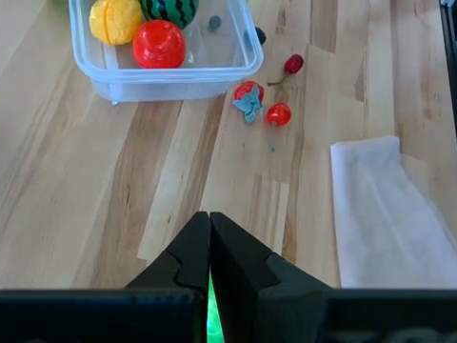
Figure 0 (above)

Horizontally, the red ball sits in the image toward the left.
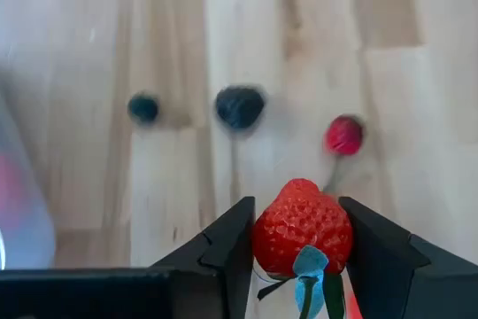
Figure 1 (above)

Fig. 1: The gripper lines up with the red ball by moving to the right.
